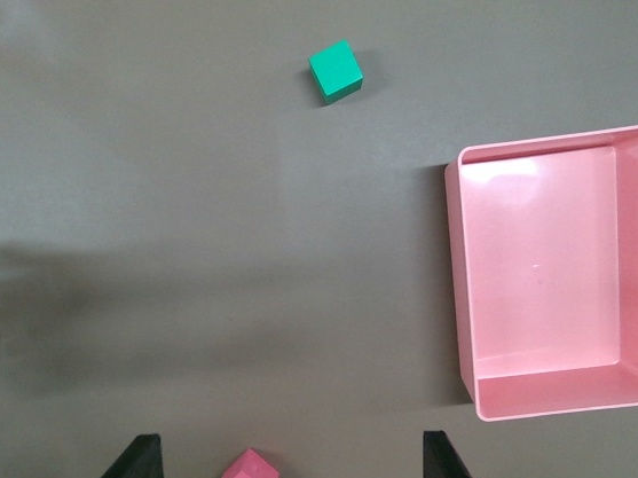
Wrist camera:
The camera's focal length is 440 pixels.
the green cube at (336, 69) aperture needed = 5.1 centimeters
